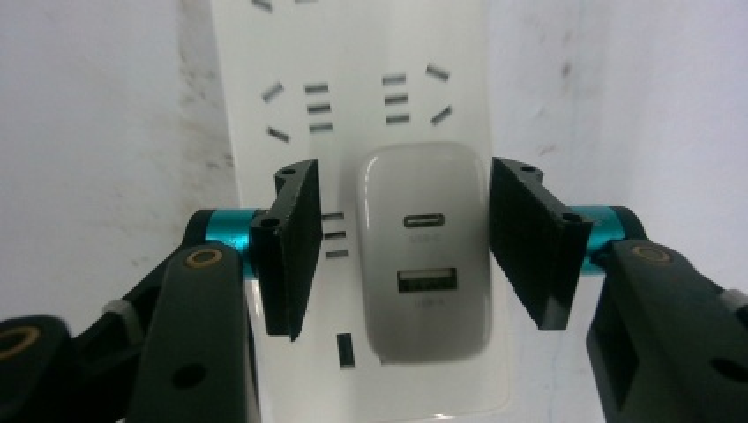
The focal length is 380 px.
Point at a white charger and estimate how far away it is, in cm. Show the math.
Pixel: (427, 252)
Edge pixels: (361, 256), (488, 251)
Size in pixels = sqrt((488 - 361)**2 + (256 - 251)**2) = 127 px
Actual size ~ 3.3 cm
Distance = focal length * actual size / size in pixels = 380 * 3.3 / 127 = 9.9 cm
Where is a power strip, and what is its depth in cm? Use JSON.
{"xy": [353, 80], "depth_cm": 12.3}
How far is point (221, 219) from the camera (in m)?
0.089
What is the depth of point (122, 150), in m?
0.155
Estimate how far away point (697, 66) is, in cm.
15.0
